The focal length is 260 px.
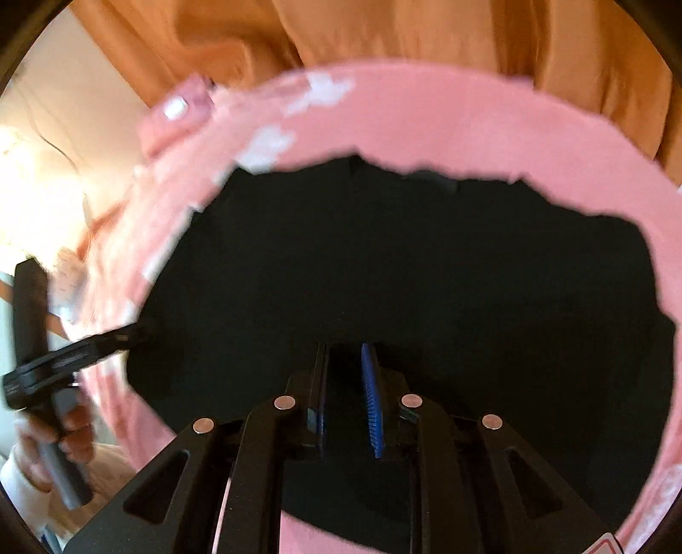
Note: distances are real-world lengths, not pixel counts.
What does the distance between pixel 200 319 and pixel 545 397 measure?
0.219m

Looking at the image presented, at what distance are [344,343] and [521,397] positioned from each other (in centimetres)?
9.8

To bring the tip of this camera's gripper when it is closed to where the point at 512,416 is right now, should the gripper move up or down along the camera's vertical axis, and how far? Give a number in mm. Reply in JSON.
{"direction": "down", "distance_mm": 28}

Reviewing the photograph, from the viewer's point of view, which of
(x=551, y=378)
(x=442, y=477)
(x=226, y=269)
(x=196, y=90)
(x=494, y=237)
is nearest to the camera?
(x=442, y=477)

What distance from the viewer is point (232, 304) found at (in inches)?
6.45

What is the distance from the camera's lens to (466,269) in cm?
13.3

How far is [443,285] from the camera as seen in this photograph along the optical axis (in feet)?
0.436

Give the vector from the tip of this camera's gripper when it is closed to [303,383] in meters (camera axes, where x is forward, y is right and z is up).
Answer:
(-0.043, -0.014, 0.001)

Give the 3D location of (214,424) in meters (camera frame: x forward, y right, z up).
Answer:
(0.062, -0.037, -0.042)

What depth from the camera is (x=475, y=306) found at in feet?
0.406

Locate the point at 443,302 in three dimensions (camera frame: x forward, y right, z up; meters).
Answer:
(0.129, 0.053, -0.011)

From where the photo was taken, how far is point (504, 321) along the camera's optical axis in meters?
0.116

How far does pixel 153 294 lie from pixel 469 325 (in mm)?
258

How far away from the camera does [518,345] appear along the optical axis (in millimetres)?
108

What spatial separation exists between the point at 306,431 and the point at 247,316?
0.104m

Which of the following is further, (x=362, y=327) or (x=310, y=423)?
(x=362, y=327)

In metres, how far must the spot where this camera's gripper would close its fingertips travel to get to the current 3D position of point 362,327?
0.018

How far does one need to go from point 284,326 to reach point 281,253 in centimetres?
5.1

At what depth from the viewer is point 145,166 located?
1.409 ft

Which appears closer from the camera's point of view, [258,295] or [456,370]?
[456,370]

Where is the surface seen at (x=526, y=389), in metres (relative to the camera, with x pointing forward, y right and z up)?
(0.098, 0.092, -0.053)

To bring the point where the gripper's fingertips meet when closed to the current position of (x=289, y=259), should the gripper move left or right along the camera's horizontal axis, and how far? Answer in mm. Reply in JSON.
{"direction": "left", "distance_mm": 35}

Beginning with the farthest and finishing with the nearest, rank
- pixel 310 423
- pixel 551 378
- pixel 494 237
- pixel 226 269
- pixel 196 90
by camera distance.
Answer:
pixel 196 90, pixel 226 269, pixel 494 237, pixel 551 378, pixel 310 423

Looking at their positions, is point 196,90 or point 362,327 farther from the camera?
point 196,90

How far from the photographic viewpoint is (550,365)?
9.8cm

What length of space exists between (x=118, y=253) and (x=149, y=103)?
1.360ft

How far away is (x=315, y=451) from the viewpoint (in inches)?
2.51
